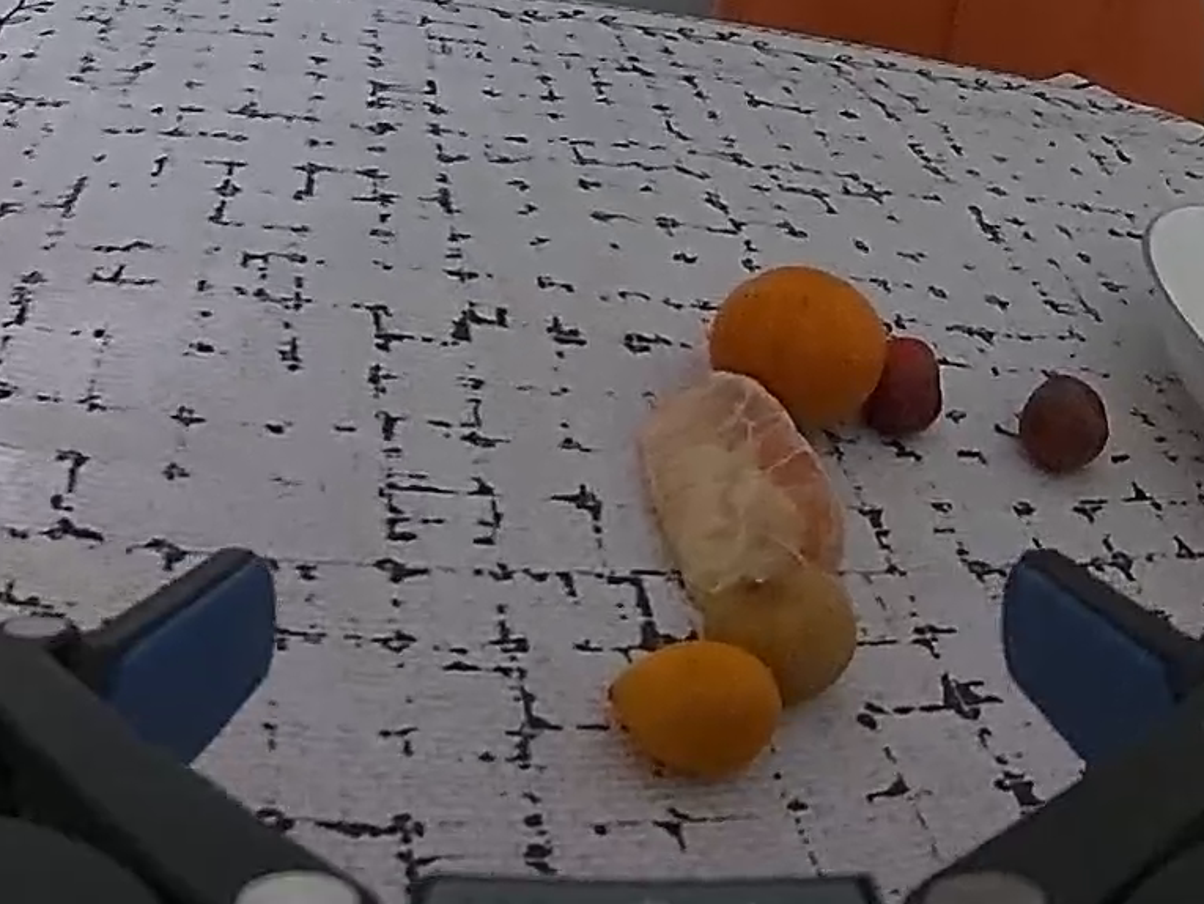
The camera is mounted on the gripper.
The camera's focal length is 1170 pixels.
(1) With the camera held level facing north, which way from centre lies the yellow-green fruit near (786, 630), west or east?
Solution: east
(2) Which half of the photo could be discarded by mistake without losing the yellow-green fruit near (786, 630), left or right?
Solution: left
